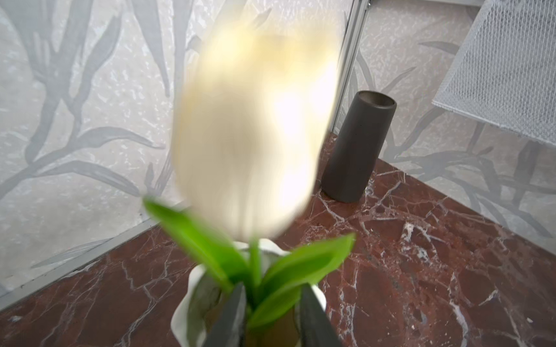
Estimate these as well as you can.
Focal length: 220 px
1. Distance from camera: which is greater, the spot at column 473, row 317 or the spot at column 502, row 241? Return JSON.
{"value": "spot at column 502, row 241"}
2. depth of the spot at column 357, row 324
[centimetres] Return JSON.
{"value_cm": 32.3}
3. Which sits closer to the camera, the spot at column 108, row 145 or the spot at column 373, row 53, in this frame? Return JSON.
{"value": "spot at column 108, row 145"}
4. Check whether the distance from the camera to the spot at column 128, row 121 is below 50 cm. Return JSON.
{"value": true}
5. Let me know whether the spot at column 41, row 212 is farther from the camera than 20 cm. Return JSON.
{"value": true}
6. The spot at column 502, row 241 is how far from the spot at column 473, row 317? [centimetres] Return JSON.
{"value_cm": 21.5}
